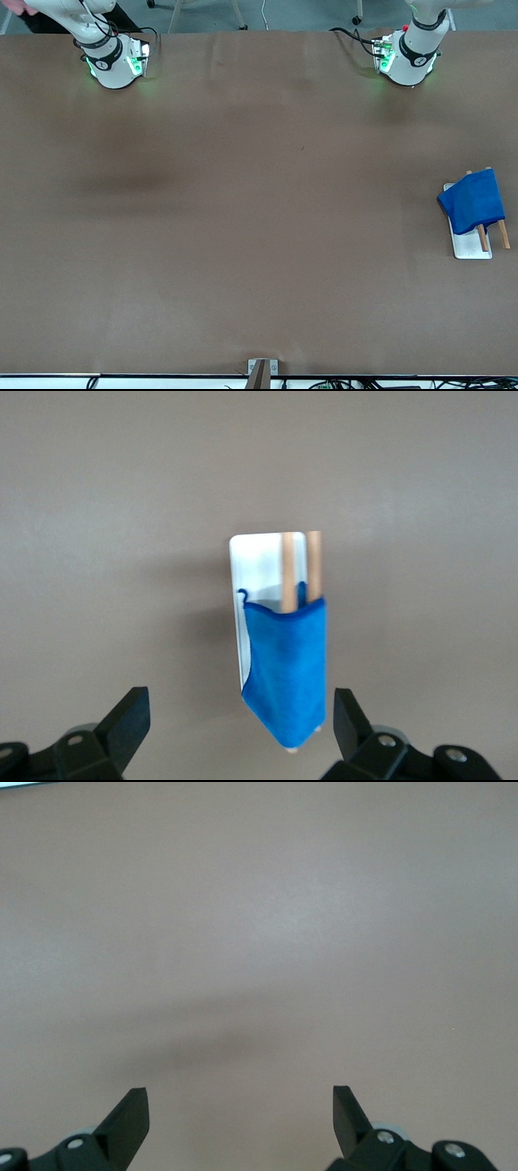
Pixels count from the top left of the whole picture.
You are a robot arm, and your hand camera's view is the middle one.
- Work out how far the rods at (314, 561) is from the camera's viewpoint. Roughly is fine.
- 360 mm
- Can you tell how far the spot at pixel (160, 628) is from the camera? Roughly is fine.
- 421 mm
- Which has more distance from the camera: the towel at (286, 671) or the spot at pixel (420, 518)?
- the spot at pixel (420, 518)
- I'm trying to figure out if the spot at pixel (444, 565) or the spot at pixel (25, 410) is closer to the camera. Which?
- the spot at pixel (25, 410)
- I need to know which is nearer the camera, the spot at pixel (462, 498) or the spot at pixel (184, 540).
- the spot at pixel (184, 540)
- How much distance separates the camera from the spot at pixel (263, 638)? Roughly is fine.
- 359 mm
